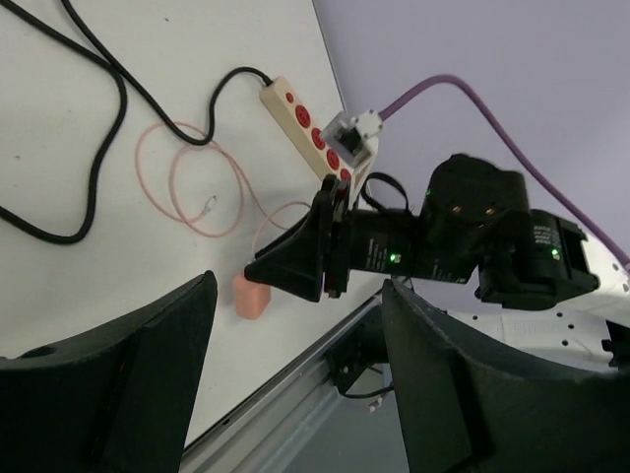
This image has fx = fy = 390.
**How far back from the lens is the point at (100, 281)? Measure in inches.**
Its depth is about 12.8 in.

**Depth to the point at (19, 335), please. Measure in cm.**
Maybe 27.1 cm.

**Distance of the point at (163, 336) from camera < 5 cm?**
no

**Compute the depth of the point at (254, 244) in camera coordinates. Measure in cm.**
About 48.6 cm from the camera.

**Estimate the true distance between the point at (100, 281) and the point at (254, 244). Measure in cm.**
I get 19.5 cm.

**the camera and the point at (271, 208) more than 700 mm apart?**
no

